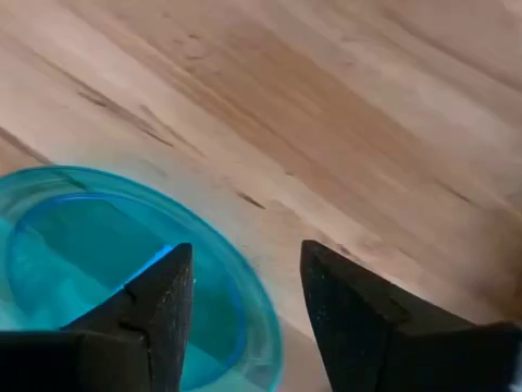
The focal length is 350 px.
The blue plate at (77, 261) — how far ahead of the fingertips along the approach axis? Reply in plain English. About 4.7 centimetres along the axis.
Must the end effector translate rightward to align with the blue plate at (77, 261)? No
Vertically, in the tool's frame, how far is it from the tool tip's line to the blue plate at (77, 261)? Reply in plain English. That's 3.0 centimetres down, gripper frame.
